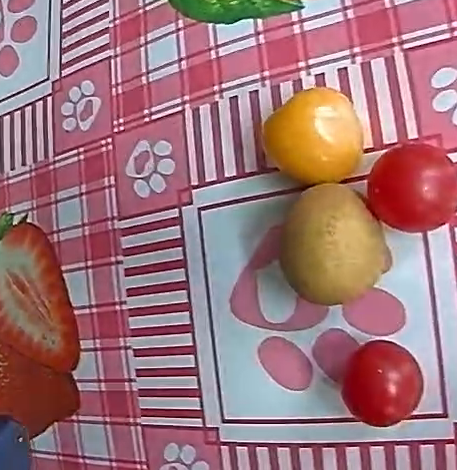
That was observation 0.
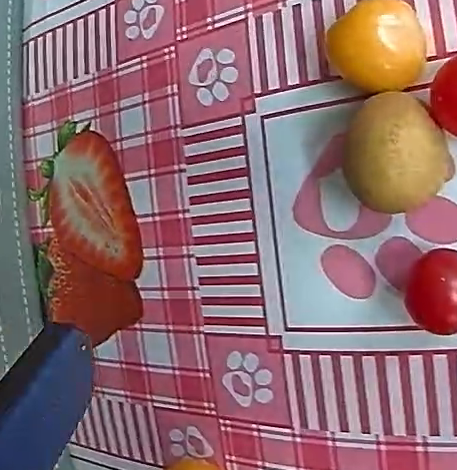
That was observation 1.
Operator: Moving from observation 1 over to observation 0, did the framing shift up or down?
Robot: up
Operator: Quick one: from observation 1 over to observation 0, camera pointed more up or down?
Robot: up
